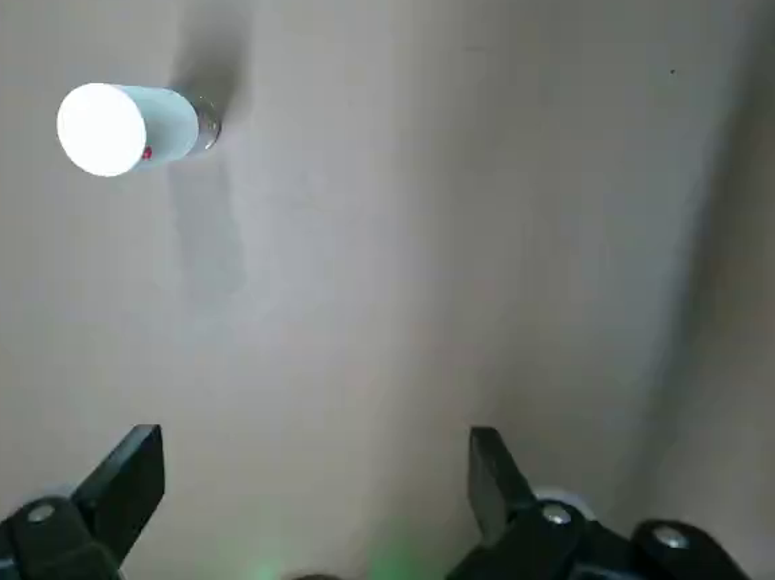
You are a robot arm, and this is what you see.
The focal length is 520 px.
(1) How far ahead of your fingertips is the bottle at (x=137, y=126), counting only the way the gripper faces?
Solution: 19.5 centimeters.
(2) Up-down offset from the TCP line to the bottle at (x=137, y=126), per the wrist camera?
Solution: Up by 11.7 centimeters.
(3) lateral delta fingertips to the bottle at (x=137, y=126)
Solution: Left by 13.1 centimeters.
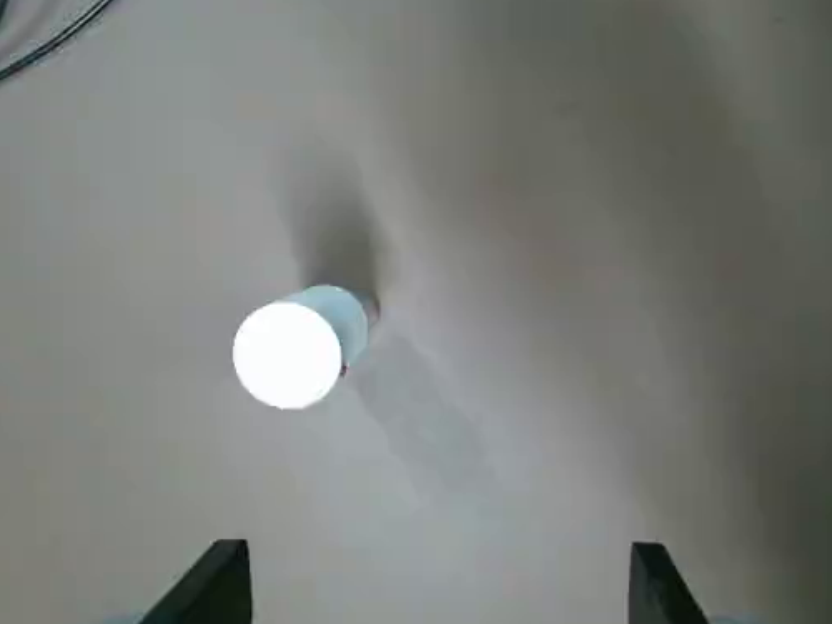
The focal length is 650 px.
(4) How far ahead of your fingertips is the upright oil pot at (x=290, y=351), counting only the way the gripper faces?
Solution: 20.2 centimeters.
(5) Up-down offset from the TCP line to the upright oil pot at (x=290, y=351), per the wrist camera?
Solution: Up by 2.0 centimeters.
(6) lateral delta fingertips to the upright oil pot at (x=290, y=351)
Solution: Left by 9.9 centimeters.
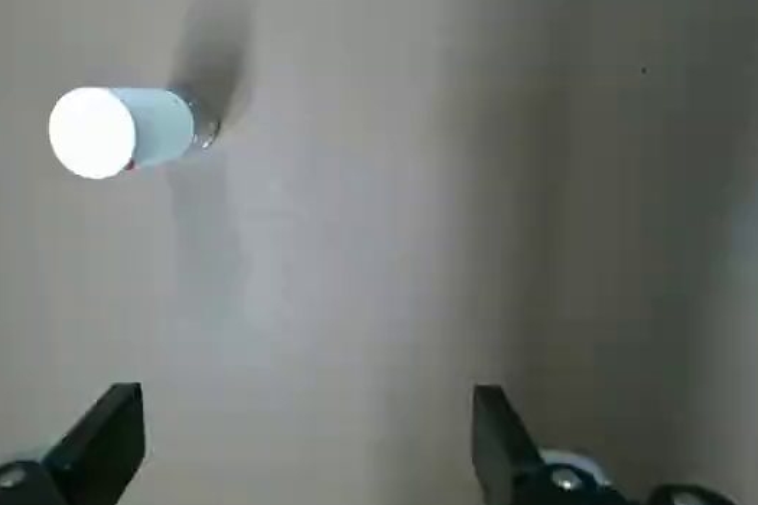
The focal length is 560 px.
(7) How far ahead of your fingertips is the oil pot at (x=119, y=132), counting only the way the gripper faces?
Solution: 21.5 centimeters.
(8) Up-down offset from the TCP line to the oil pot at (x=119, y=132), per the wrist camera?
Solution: Up by 7.5 centimeters.
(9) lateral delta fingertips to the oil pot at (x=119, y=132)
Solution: Left by 14.0 centimeters.
